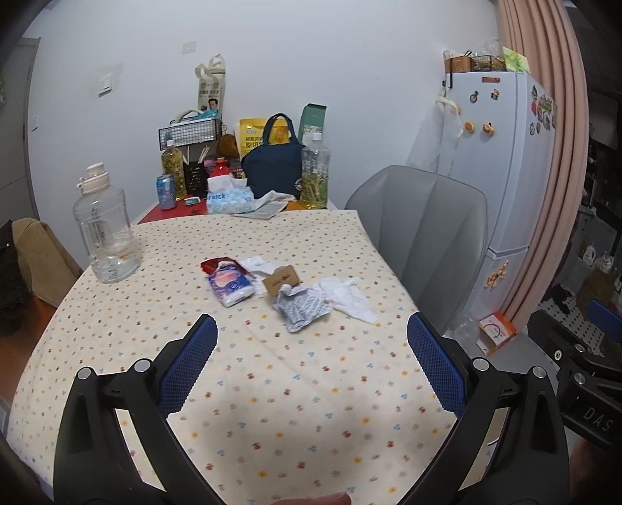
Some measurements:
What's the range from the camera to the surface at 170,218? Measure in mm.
652 millimetres

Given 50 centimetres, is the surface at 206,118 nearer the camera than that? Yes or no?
No

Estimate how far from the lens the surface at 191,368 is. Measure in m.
0.077 metres

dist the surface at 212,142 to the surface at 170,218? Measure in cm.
40.6 centimetres

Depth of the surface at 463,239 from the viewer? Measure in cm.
54.5 centimetres

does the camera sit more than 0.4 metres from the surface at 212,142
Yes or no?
Yes

